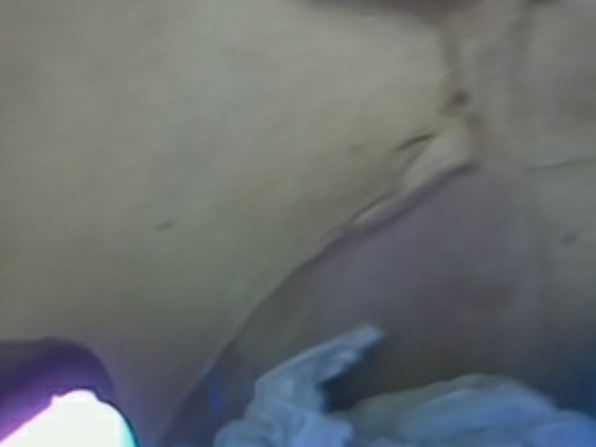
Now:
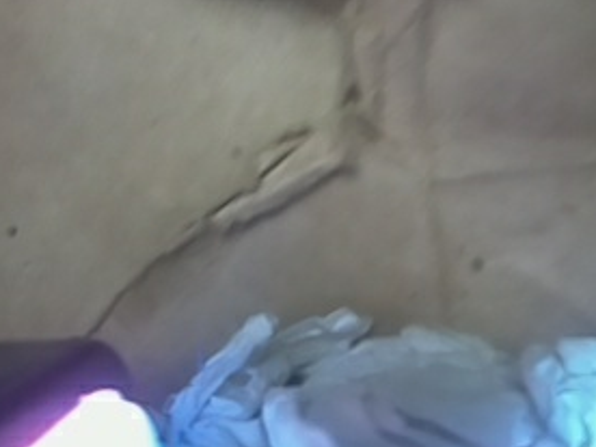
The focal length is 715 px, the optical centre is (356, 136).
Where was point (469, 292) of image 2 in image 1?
[565, 262]
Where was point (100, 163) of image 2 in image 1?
[238, 163]
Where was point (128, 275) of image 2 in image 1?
[268, 258]
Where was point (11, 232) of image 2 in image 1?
[165, 226]
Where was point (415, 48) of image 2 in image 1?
[513, 52]
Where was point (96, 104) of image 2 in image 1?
[230, 113]
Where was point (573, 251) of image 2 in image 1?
out of view
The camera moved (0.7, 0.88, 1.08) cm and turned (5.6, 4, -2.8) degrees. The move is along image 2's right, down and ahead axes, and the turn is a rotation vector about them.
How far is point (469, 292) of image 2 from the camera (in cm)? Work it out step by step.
Same point in image 1: (565, 262)
Lens distortion: small
Without the rotation = (565, 262) rotated by (-5.6, -4, 2.8) degrees = (508, 342)
Shift in y = 342 - 292 = 50 px
Pixels from centre = 342 - 136 = 206 px
Depth = (focal length · move down - pixels from centre · move ahead) / shift = (715 · 0.88 - 206 · 1.08) / 50 = (629.2 - 222.48) / 50 = 406.72 / 50 = 8.1 cm
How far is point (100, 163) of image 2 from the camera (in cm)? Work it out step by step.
Same point in image 1: (238, 163)
Lens distortion: small
Without the rotation = (238, 163) rotated by (-5.6, -4, 2.8) degrees = (182, 227)
Shift in x = 182 - 100 = 82 px
Pixels from centre = 182 - 356 = -174 px
Depth = (focal length · move right - pixels from centre · move ahead) / shift = (715 · 0.7 - (-174) · 1.08) / 82 = (500.5 - (-187.92)) / 82 = 688.42 / 82 = 8.4 cm
